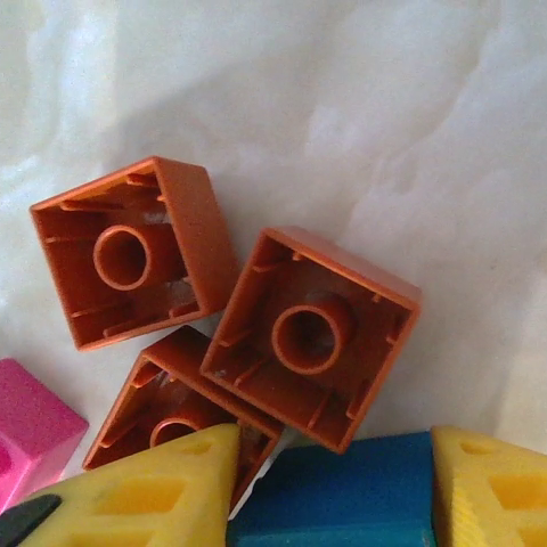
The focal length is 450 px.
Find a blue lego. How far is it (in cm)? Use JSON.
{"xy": [360, 498], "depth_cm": 8.0}
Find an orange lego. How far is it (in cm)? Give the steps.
Pixel: (136, 242)
Edges: (54, 278), (223, 221)
Apparent span = sqrt((223 - 54)^2 + (278 - 221)^2) = 178 px
Actual span ≈ 3.6 cm
Distance from the camera = focal length * actual span / apparent span = 450 * 3.6 / 178 = 9.1 cm
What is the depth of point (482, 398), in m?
0.10
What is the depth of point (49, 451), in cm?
11.0
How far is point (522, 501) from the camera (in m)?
0.07
